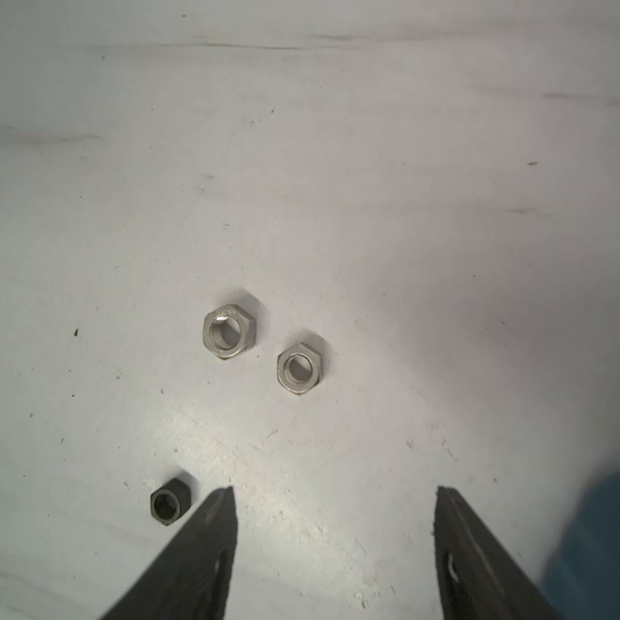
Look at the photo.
After a horizontal flip (left swapped with right), which half of the image would the black nut at x=173, y=498 be in, left or right?
A: right B: left
Answer:
A
Which thirds line could the black nut at x=173, y=498 reach without crossing the centre of the frame: right or left?
A: left B: right
Answer:
A
